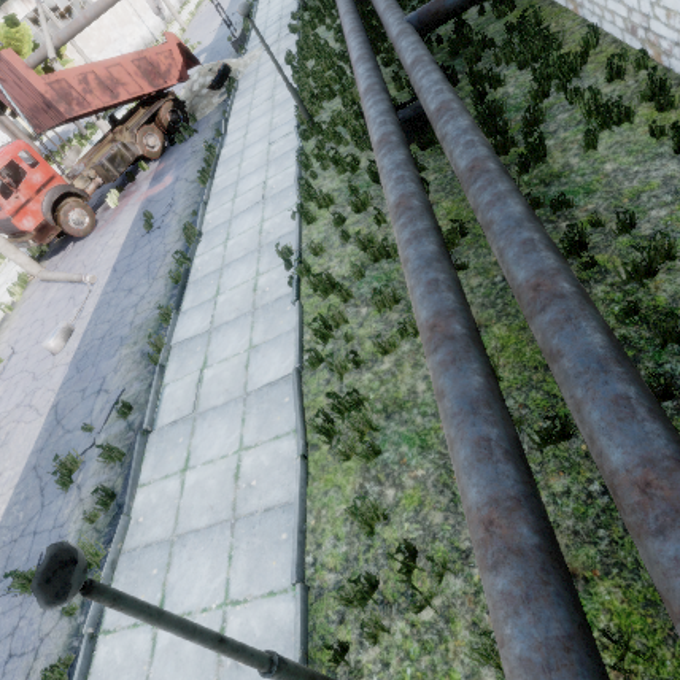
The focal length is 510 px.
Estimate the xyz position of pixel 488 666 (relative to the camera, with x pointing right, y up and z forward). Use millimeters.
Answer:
(1192, -2651, 4467)

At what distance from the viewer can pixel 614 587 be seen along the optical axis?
14.5 feet

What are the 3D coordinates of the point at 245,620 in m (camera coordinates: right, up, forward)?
(-1.06, -3.04, 5.71)

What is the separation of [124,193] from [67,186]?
8.08 ft

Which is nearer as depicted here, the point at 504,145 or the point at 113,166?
the point at 504,145

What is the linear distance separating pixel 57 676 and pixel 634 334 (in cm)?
774

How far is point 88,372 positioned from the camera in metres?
11.1

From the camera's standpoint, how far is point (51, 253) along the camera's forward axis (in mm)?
18331

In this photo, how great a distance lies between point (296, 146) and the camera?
43.5 ft

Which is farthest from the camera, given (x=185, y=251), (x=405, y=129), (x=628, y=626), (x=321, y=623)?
(x=185, y=251)

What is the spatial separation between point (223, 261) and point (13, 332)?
343 inches

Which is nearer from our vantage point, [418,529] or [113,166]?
[418,529]

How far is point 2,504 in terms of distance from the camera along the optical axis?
947 cm

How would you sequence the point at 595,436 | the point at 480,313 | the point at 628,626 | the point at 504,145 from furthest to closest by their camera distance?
the point at 504,145
the point at 480,313
the point at 628,626
the point at 595,436

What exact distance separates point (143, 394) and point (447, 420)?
6.72 meters

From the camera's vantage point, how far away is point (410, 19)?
37.4 ft

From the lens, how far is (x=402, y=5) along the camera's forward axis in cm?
1561

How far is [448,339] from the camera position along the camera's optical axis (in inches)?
198

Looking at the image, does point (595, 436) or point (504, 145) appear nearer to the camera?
point (595, 436)

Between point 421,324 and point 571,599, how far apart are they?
8.99ft

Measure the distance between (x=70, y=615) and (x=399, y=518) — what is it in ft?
15.9

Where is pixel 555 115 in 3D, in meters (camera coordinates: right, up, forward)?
(3.58, 3.80, 8.60)

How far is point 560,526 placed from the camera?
191 inches
